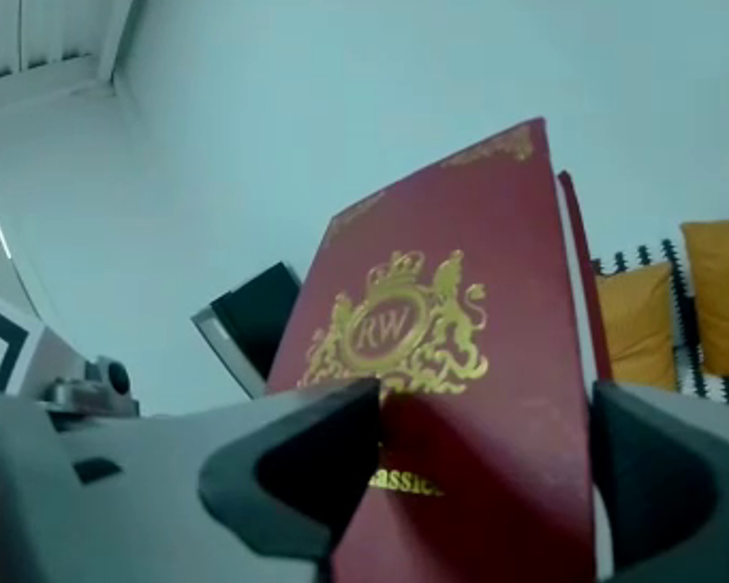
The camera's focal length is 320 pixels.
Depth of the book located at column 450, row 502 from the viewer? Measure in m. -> 0.101
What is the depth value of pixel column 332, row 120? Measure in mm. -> 991
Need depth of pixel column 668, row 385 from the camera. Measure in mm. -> 494
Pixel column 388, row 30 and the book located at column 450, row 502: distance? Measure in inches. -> 38.8
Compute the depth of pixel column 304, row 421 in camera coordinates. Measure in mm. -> 94
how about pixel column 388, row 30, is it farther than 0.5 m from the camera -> yes
